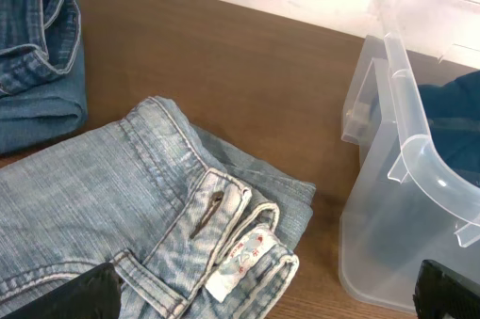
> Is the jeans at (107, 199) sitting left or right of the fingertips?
Left
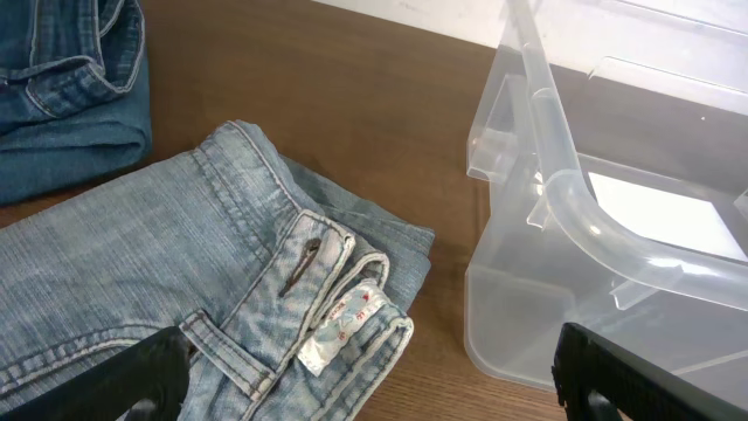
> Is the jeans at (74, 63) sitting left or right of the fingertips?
Left
